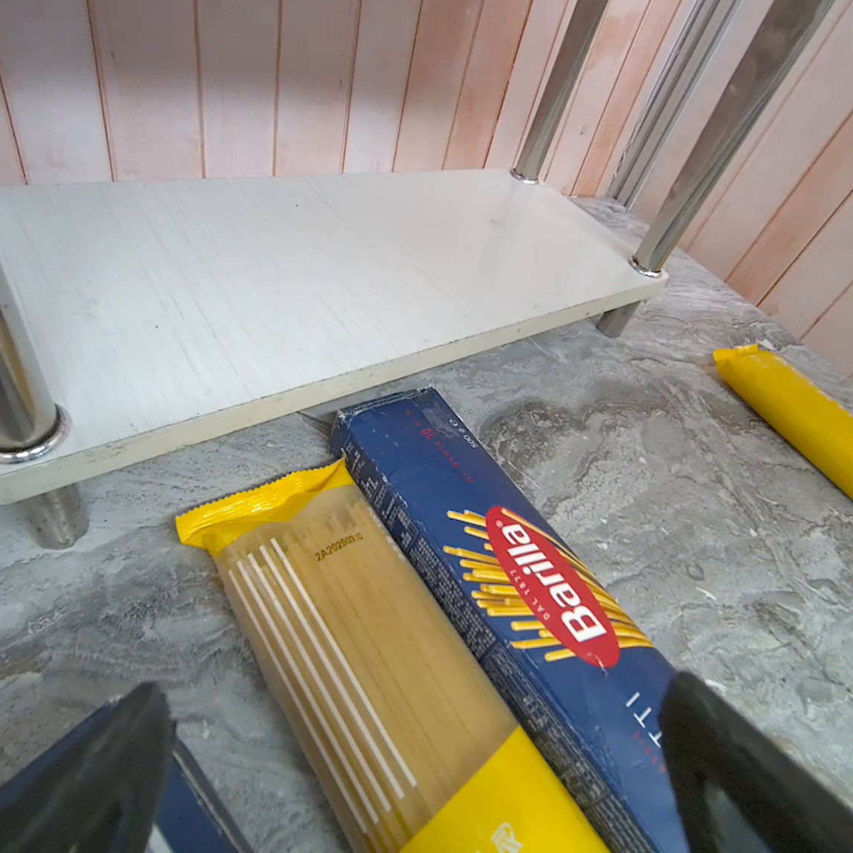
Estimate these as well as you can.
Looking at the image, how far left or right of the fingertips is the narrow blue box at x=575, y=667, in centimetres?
Right 7.1cm
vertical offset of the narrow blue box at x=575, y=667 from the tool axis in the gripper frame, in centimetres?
Down 9.9cm
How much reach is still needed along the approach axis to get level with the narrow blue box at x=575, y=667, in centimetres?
Around 8.7cm
